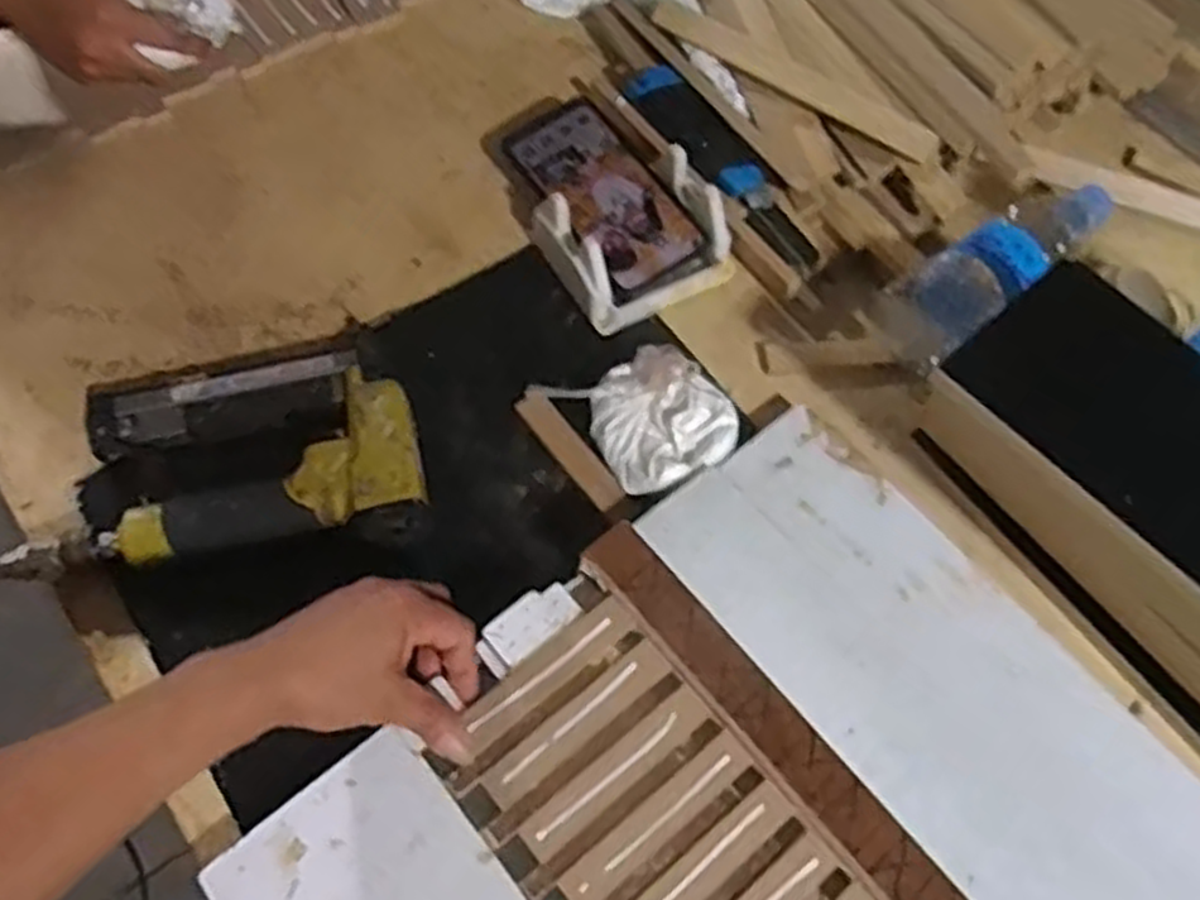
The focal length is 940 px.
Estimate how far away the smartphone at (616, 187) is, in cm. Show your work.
Opposite edges: (543, 113), (669, 274)
Real size across the line of sight ≈ 14.3 cm
Size in the image = √((669 − 543)² + (274 − 113)²) = 204 px
Distance from the camera = focal length × real size / size in the image = 940 × 14.3 / 204 = 65.9 cm
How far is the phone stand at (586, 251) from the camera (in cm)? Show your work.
Opposite edges: (555, 274), (721, 196)
Real size across the line of sight ≈ 12.7 cm
Size in the image = √((721 − 555)² + (274 − 196)²) = 183 px
Distance from the camera = focal length × real size / size in the image = 940 × 12.7 / 183 = 65.2 cm
